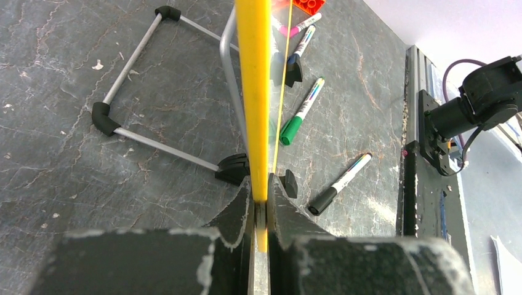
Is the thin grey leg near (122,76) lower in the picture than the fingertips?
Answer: No.
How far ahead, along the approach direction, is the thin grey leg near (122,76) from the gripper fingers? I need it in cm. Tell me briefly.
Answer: Close to 10.3 centimetres.
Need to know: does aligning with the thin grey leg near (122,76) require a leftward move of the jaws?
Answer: yes
